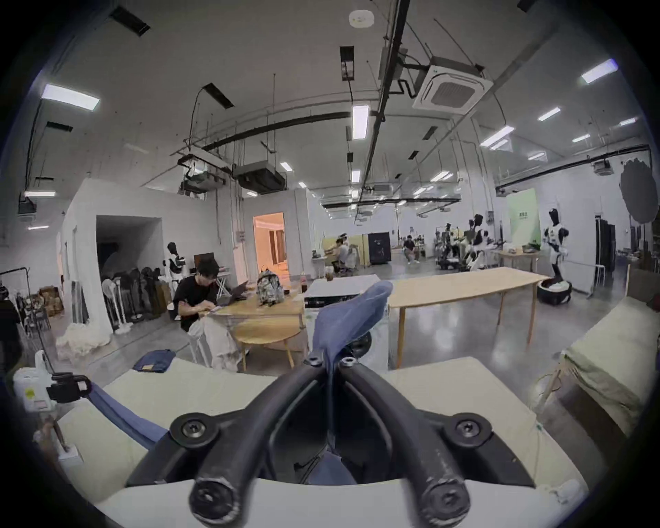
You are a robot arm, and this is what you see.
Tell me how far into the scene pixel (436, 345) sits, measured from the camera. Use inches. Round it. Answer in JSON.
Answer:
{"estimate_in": 76}
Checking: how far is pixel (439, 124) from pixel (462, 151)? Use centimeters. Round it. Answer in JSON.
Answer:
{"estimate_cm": 148}
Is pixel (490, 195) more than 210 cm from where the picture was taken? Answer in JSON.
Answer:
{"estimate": true}
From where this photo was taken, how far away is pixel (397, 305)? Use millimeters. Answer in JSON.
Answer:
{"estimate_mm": 1265}
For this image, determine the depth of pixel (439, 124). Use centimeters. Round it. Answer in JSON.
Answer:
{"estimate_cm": 509}
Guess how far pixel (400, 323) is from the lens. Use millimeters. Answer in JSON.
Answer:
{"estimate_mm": 1373}
